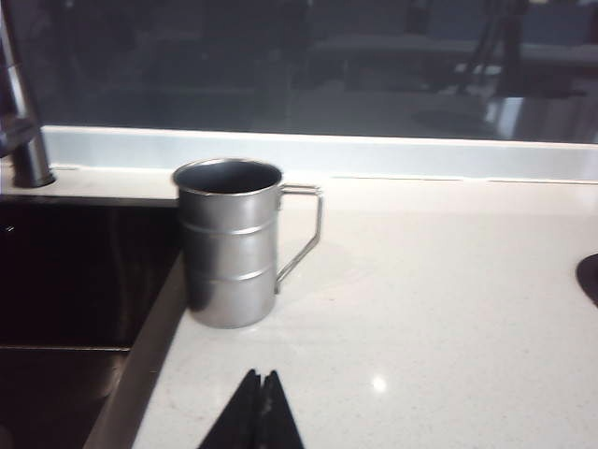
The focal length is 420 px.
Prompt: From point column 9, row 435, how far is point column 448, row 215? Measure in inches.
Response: Straight line: 21.2in.

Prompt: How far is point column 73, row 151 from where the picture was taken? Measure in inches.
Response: Close to 23.3in.

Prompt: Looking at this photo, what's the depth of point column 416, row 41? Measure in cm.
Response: Point column 416, row 41 sits about 56.6cm away.

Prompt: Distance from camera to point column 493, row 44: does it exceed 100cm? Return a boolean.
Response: false

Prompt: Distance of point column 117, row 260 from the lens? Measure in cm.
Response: Around 50.4cm.

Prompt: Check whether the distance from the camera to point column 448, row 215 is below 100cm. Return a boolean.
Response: true

